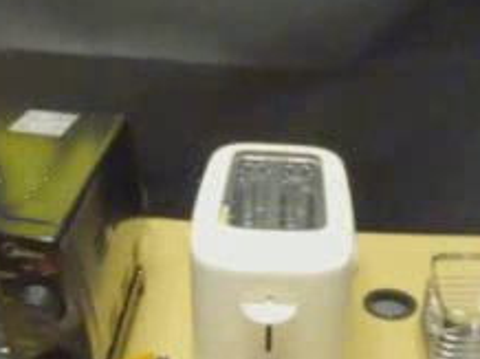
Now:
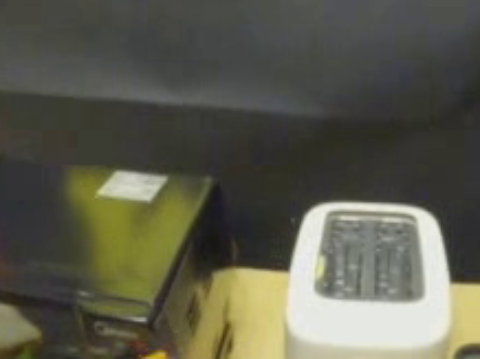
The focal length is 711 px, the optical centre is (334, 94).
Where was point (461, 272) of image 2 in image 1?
[366, 215]
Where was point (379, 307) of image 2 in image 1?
[283, 236]
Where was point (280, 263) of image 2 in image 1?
[188, 203]
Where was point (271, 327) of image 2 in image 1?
[180, 267]
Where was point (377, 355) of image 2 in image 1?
[281, 282]
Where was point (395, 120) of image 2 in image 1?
[301, 71]
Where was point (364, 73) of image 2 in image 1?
[271, 26]
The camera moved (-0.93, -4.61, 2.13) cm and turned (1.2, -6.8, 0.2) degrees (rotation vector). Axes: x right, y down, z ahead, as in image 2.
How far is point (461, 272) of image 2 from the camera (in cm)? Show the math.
In image 1: (366, 215)
Lens distortion: too large to triangulate
Depth by eye ≈ 87.0 cm
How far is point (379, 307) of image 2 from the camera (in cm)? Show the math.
In image 1: (283, 236)
Lens distortion: too large to triangulate
Depth by eye ≈ 47.1 cm
